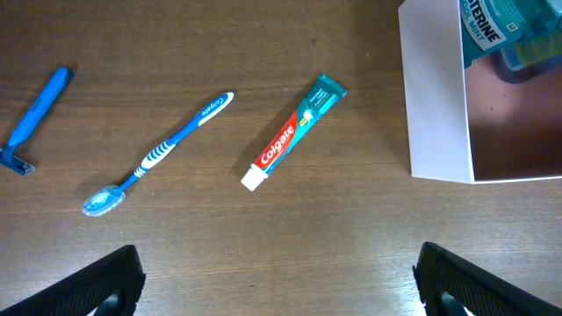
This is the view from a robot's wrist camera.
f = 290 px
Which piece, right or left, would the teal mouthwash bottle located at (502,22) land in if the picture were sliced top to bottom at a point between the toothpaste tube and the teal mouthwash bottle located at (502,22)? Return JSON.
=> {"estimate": "right"}
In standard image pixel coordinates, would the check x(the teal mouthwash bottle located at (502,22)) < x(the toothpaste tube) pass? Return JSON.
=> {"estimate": "no"}
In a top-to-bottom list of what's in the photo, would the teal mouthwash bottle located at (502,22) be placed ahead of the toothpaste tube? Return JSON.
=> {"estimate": "yes"}
